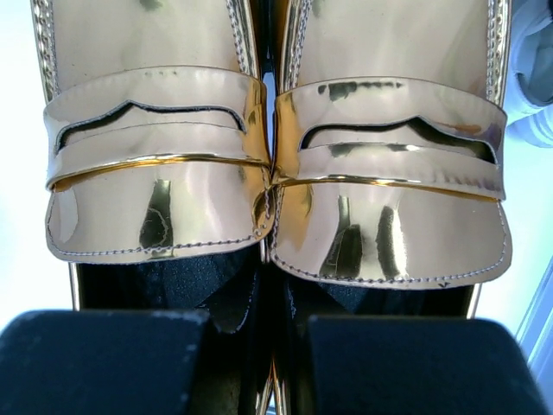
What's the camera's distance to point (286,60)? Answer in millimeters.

From where the picture was taken, point (286,60) is about 112 millimeters away.

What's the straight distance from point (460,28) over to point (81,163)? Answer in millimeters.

distance from point (460,28) to point (81,163) is roughly 117 millimeters

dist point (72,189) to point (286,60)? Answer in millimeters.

A straight line from point (72,189) to point (286,60) would be 79 millimeters long.

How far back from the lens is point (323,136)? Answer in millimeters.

Seen from the camera, point (323,136) lies at a depth of 103 millimeters.

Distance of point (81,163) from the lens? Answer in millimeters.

Point (81,163) sits 98 millimeters from the camera.

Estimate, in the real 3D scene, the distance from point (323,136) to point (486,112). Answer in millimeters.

The 3D distance between point (323,136) and point (486,112) comes to 49 millimeters.

